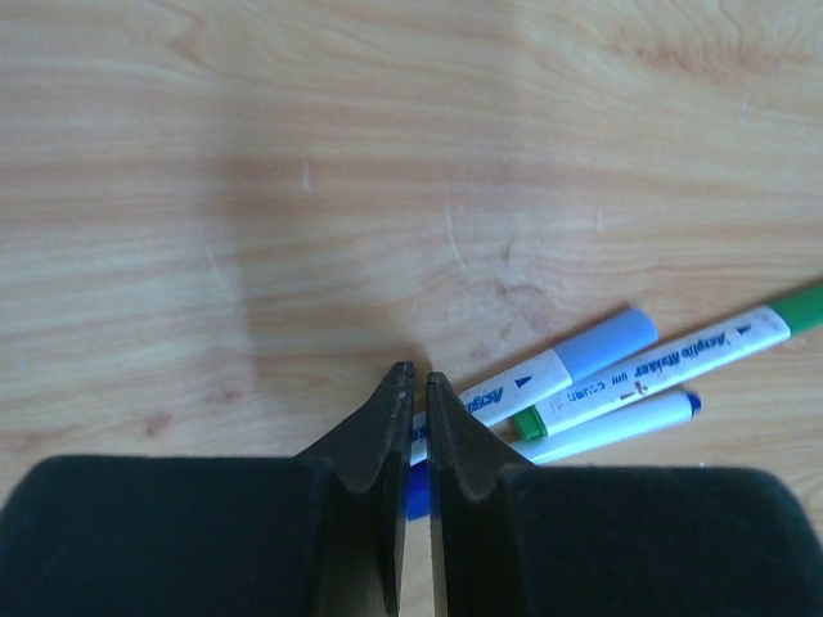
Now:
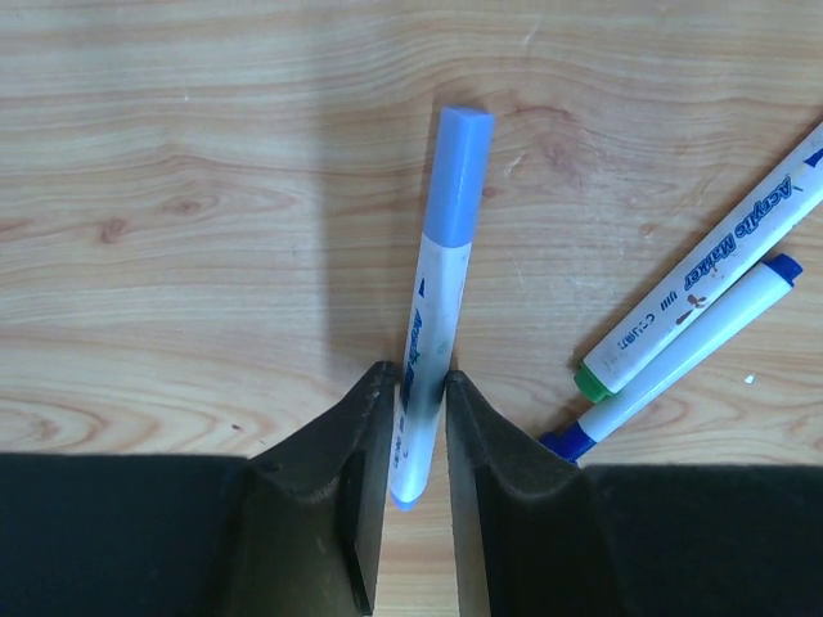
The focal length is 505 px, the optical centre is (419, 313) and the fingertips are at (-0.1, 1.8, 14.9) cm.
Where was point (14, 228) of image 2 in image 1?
[63, 434]
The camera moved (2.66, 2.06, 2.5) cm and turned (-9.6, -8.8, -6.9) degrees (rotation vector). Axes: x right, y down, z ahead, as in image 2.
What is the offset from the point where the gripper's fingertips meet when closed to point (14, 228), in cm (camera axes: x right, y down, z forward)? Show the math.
In image 1: (63, 434)
Lens distortion: small
Corrected for the turn = (63, 434) rotated by (9.6, 8.8, 6.9) degrees = (168, 306)
Parallax in x = 168 - 14 = 154 px
Pixels from centre = 168 - 419 = -251 px
Depth = (focal length × move right - pixels from centre × move ahead) / parallax = (505 × 2.66 - (-251) × 2.5) / 154 = (1343.3 - (-627.5)) / 154 = 1970.8 / 154 = 12.8 cm
Right of the camera = (x - centre x) × depth / focal length = (14 - 419) × 12.8 / 505 = -10.3 cm
Down from the camera = (y - centre y) × depth / focal length = (228 - 313) × 12.8 / 505 = -2.2 cm
From the fingertips = (right, down, depth) - fingertips = (-10.3, -2.2, 12.8) - (-0.1, 1.8, 14.9) = (-10.2, -4.0, -2.1) cm
Would closing now pinch that exact spot? no
